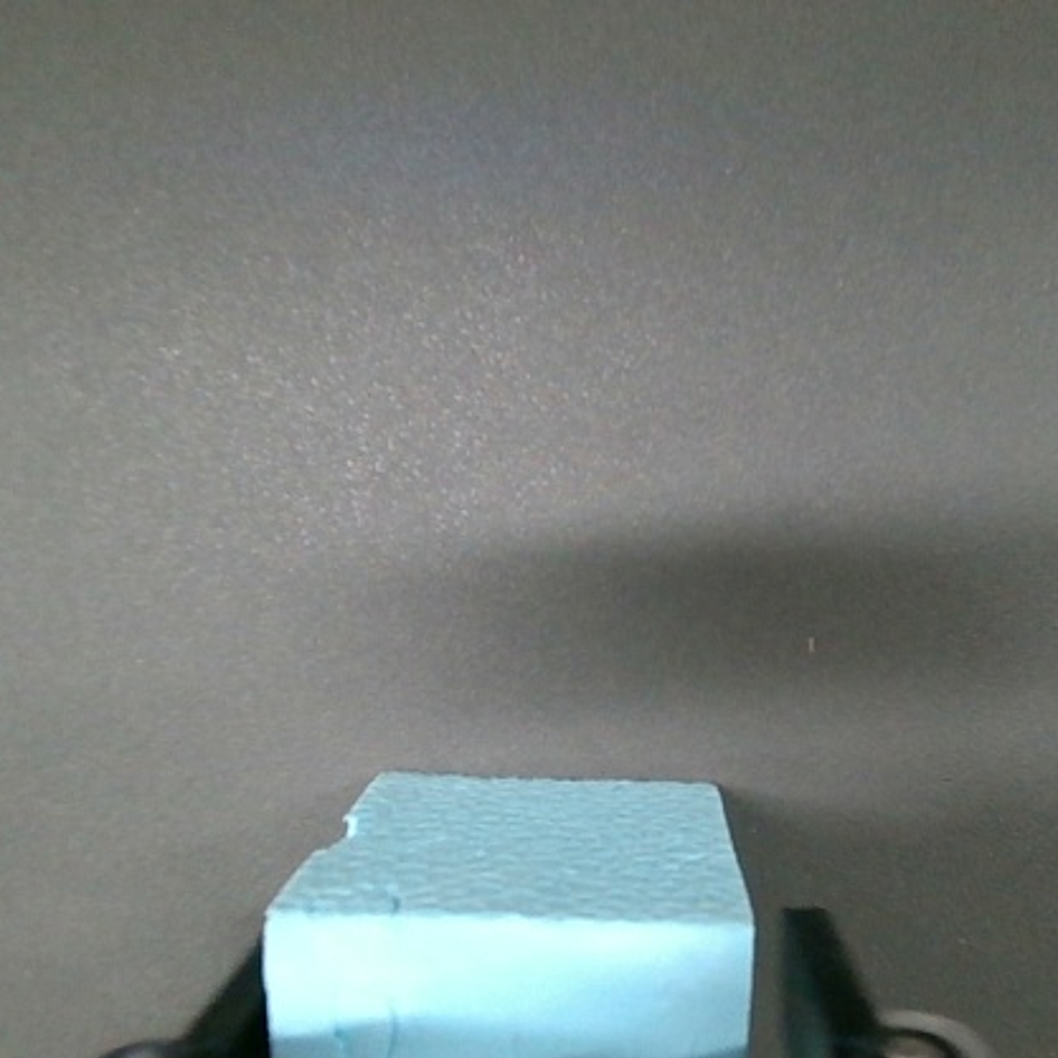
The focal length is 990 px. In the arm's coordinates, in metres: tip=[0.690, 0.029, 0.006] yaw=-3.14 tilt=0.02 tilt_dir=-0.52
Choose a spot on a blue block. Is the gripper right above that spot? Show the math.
Blue block: pixel (511, 993)
Spot straight below the gripper: (557, 991)
Offset right in the image ≈ -0.001 m
Offset up in the image ≈ 0.024 m
Image right, in the arm's axes = (cos(yaw), sin(yaw)) = (cos(-3.14), sin(-3.14)) = (-1.000, -0.002)
Image up, in the arm's axes = (-sin(yaw), cos(yaw)) = (0.002, -1.000)
Move = offset right * image right + offset up * image up = -0.001 * (-1.000, -0.002) + 0.024 * (0.002, -1.000) = (0.001, -0.024) m
Target = tip + move = (0.690, 0.029) + (0.001, -0.024) = (0.691, 0.005) m
Length of the move = sqrt(0.001^2 + (-0.024)^2) = 0.024 m
Lined up (within 0.02 m)? 0.024 >= 0.02, so no
